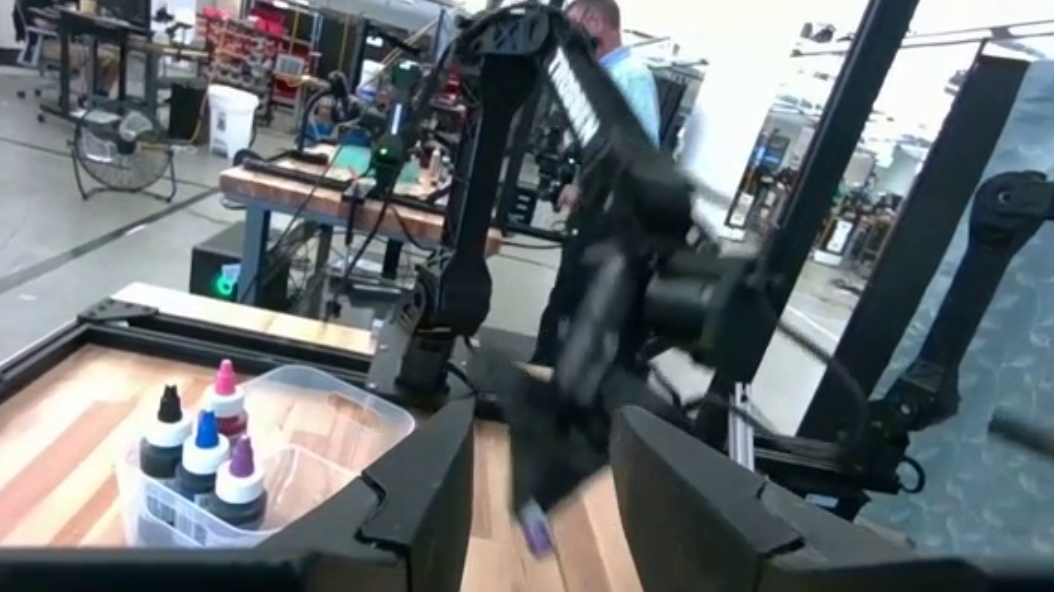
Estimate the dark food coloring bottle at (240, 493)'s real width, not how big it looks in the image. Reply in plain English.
Roughly 1.1 inches.
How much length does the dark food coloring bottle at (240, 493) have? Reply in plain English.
Around 1.7 inches long.
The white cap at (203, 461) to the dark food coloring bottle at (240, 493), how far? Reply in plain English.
I get 1.6 inches.
